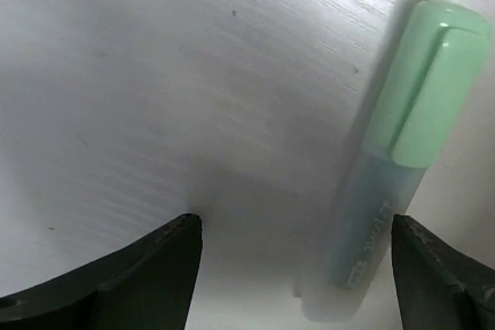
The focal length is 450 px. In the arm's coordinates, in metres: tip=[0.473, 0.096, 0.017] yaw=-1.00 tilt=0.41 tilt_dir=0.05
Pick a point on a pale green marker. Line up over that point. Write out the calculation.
Pale green marker: pixel (439, 60)
Spot straight below the gripper: (290, 213)
Gap right in the image ≈ 0.038 m
Gap up in the image ≈ 0.056 m
Image right, in the arm's axes = (cos(yaw), sin(yaw)) = (cos(-1.00), sin(-1.00)) = (0.540, -0.841)
Image up, in the arm's axes = (-sin(yaw), cos(yaw)) = (0.841, 0.540)
Move = gap right × image right + gap up × image up = 0.038 × (0.540, -0.841) + 0.056 × (0.841, 0.540) = (0.068, -0.002) m
Target = tip + move = (0.473, 0.096) + (0.068, -0.002) = (0.541, 0.094) m
Length of the move = √(0.068² + (-0.002)²) = 0.068 m
Lined up before the move (within 0.02 m)? 0.068 ≥ 0.02, so no
